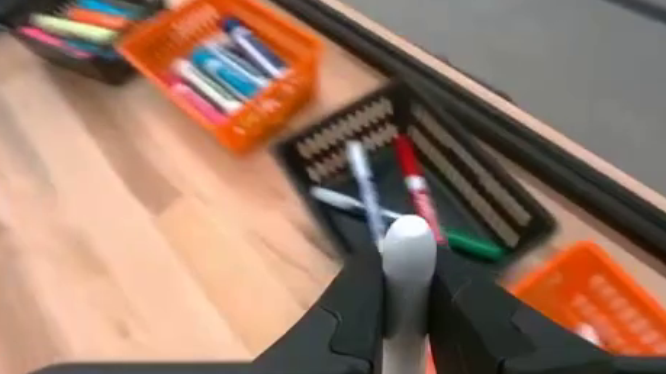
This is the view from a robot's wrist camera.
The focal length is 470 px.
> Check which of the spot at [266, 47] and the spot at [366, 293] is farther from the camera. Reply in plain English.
My answer is the spot at [266, 47].
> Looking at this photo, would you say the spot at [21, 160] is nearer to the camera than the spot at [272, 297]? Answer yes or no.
no
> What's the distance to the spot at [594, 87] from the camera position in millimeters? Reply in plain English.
Maybe 1423mm.
